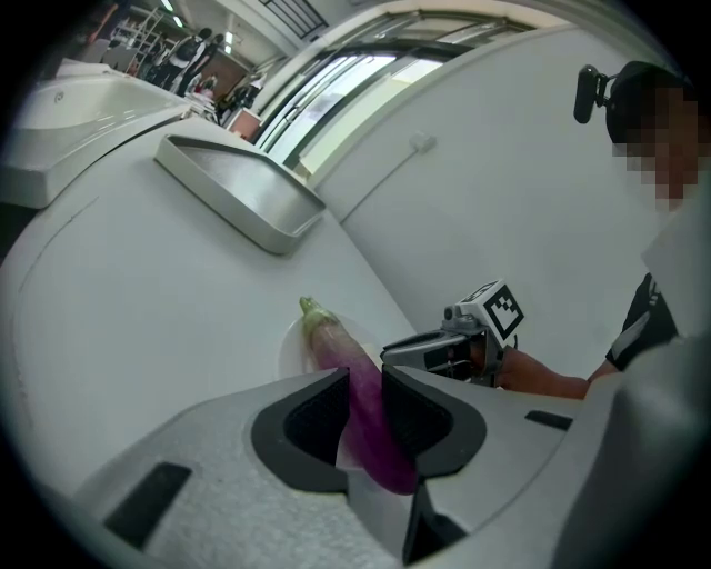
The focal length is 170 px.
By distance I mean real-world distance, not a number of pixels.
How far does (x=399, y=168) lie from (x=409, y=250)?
1.213ft

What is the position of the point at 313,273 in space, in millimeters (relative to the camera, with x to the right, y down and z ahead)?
(-67, -17, 244)

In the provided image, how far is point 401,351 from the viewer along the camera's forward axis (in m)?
0.183

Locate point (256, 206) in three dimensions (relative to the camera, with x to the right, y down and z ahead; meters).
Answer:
(-0.160, -0.123, 0.223)

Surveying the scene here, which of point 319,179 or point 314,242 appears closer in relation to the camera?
point 314,242

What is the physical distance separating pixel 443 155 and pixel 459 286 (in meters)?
0.530

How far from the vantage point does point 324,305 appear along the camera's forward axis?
21.4cm

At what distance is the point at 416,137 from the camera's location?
576mm

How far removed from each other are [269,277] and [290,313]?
4.8 centimetres

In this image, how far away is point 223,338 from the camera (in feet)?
0.322

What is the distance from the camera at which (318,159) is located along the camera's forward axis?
1251 mm

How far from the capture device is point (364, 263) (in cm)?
50.2

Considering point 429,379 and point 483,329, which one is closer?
point 429,379

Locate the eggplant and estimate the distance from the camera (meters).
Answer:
(333, 339), 0.126 meters

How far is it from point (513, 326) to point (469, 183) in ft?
1.928

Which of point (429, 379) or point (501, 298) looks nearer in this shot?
point (429, 379)

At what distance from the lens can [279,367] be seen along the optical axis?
0.116m

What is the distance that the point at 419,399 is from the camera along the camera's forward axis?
68mm
